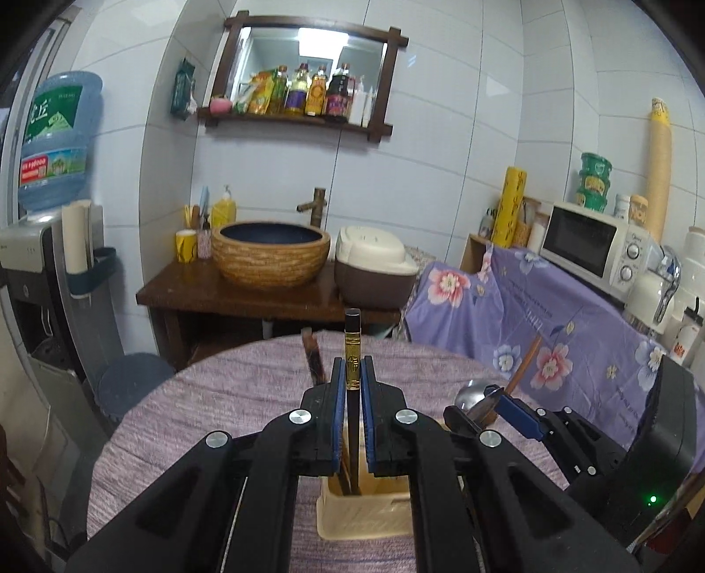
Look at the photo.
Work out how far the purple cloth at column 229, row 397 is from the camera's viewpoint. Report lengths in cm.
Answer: 37.6cm, roughly.
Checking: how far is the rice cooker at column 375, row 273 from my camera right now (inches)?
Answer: Estimated at 26.6in.
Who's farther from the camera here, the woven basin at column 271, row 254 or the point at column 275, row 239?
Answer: The point at column 275, row 239, by depth.
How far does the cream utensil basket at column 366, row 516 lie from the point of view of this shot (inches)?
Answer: Roughly 6.6in.
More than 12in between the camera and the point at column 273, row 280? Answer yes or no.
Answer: yes
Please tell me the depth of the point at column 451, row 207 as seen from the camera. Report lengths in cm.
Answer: The depth is 115.1cm.
